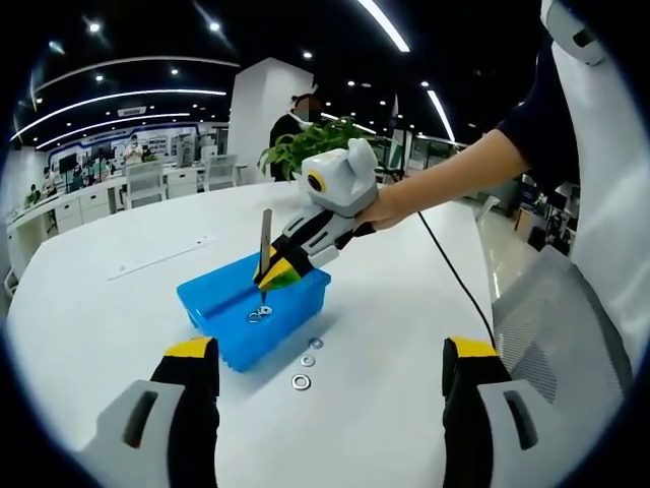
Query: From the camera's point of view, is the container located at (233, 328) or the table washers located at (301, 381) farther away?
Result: the container
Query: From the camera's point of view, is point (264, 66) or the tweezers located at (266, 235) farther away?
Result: point (264, 66)
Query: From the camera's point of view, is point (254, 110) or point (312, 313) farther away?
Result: point (254, 110)
